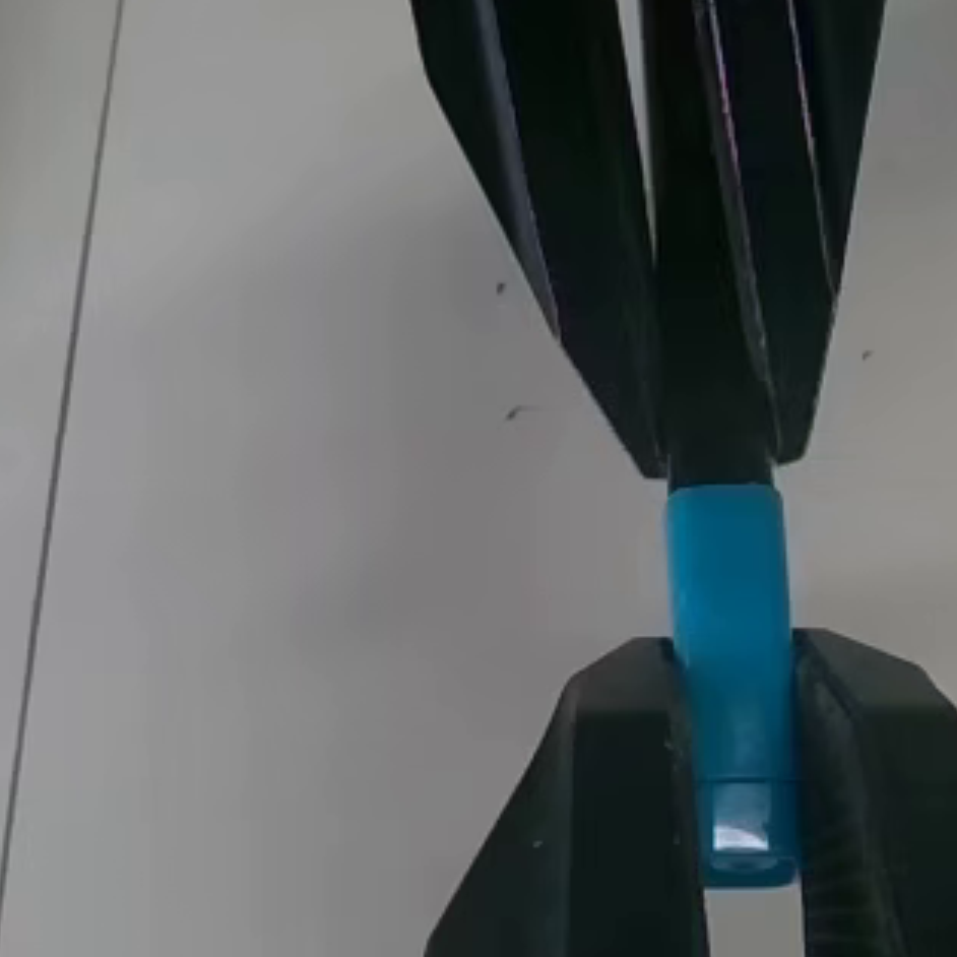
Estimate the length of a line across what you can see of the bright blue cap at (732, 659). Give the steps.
True size ~ 3.3 cm
Edge pixels: (722, 485), (746, 883)
Apparent size = sqrt((746 - 722)**2 + (883 - 485)**2) = 399 px
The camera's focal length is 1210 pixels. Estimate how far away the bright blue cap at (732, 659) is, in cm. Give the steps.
Depth = focal length * true size / apparent size = 1210 * 3.3 / 399 = 10.0 cm
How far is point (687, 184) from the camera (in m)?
0.101
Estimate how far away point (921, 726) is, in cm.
7.9
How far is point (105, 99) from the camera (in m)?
0.275
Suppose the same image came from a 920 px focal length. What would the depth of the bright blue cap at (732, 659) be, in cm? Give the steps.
Depth = focal length * true size / apparent size = 920 * 3.3 / 399 = 7.6 cm
